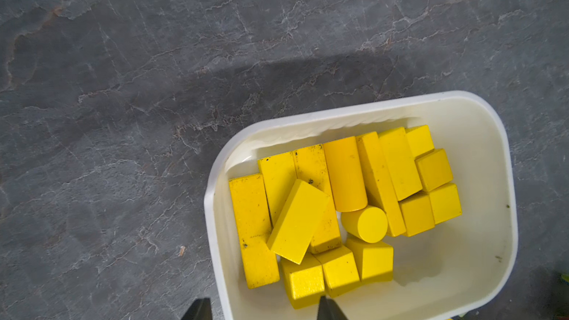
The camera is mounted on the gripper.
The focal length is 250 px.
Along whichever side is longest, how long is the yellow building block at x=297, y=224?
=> about 2.4 in
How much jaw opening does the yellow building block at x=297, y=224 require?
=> about 1.3 in
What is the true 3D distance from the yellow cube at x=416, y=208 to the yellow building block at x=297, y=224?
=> about 4.4 in
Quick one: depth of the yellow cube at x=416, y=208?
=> about 8.7 in
